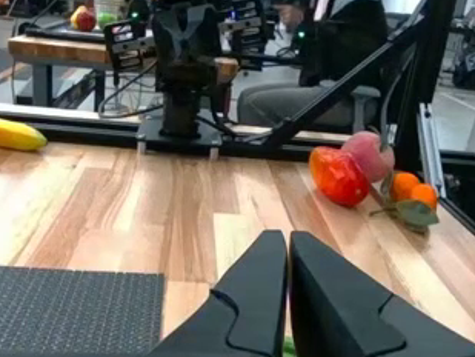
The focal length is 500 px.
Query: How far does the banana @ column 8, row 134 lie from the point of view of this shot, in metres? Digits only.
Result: 0.661
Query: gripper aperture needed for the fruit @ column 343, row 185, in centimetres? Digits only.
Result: 5.4
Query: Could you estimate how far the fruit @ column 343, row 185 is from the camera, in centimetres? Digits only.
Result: 62.0
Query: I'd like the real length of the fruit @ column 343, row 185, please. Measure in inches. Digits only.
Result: 3.4
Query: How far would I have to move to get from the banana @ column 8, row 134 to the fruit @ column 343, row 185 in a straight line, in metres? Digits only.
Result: 0.445
